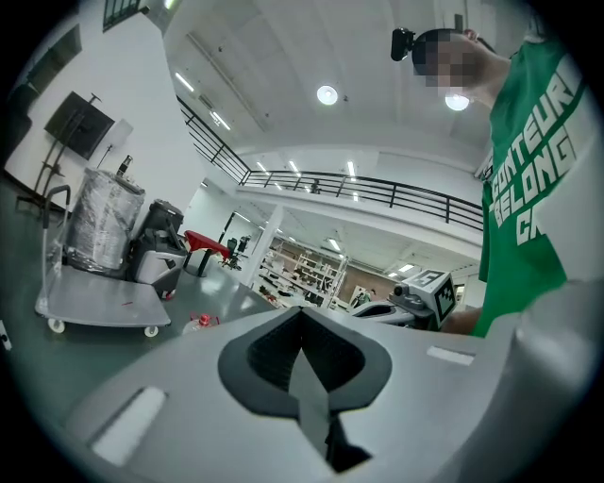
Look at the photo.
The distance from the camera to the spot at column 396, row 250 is 398 centimeters.
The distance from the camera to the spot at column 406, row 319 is 18 centimeters.
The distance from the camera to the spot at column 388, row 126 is 306 centimeters.
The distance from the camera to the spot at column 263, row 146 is 578 centimeters.
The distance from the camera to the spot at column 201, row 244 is 232 centimeters.
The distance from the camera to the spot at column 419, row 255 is 359 centimeters.
